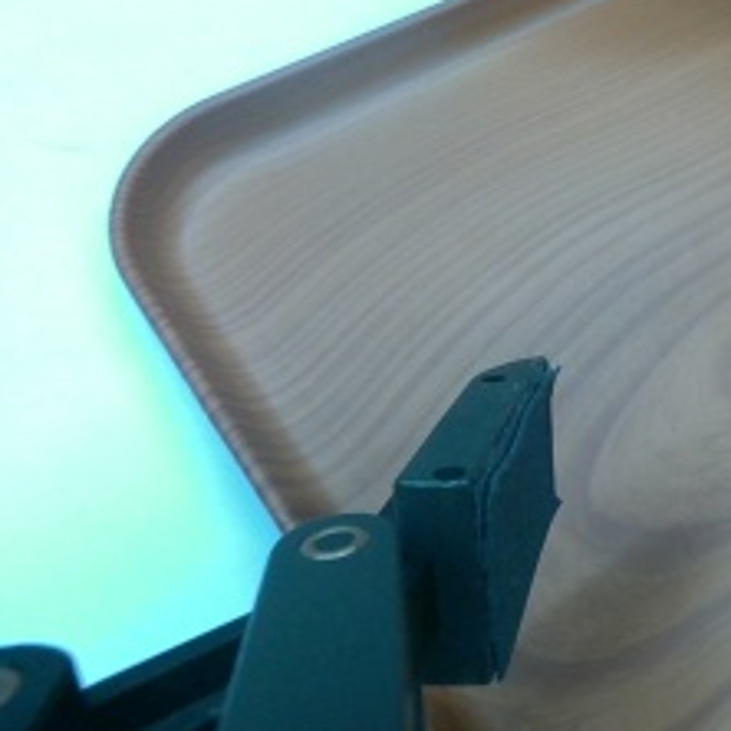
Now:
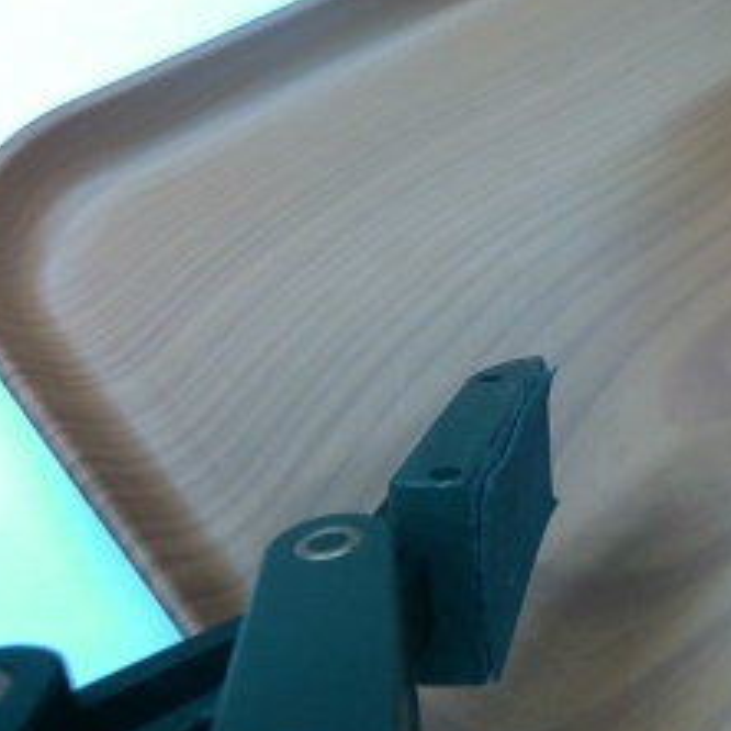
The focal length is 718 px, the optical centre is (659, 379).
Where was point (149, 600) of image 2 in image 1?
[258, 520]
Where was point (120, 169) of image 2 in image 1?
[247, 154]
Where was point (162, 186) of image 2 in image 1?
[282, 169]
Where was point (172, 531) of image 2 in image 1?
[282, 461]
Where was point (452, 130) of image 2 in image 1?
[532, 131]
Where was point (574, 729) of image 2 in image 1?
[625, 660]
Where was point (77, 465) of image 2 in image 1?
[208, 396]
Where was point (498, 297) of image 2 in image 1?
[569, 277]
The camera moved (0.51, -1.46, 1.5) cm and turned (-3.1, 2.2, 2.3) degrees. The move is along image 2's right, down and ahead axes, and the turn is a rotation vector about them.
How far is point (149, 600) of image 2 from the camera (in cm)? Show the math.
Same point in image 1: (258, 520)
Lens distortion: small
Corrected for the turn = (258, 520) rotated by (3.1, -2.2, -2.3) degrees = (231, 499)
Shift in y = 499 - 600 = -101 px
Pixels from centre = 499 - 379 = 120 px
Depth = (focal length * move down - pixels from centre * move ahead) / shift = (718 * (-1.46) - 120 * 1.5) / (-101) = (-1048.28 - 180) / (-101) = -1228.28 / (-101) = 12.2 cm
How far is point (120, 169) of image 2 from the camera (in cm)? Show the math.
Same point in image 1: (247, 154)
Lens distortion: small
Corrected for the turn = (247, 154) rotated by (3.1, -2.2, -2.3) degrees = (191, 123)
Shift in x = 191 - 120 = 71 px
Pixels from centre = 191 - 659 = -468 px
Depth = (focal length * move right - pixels from centre * move ahead) / shift = (718 * 0.51 - (-468) * 1.5) / 71 = (366.18 - (-702)) / 71 = 1068.18 / 71 = 15.0 cm
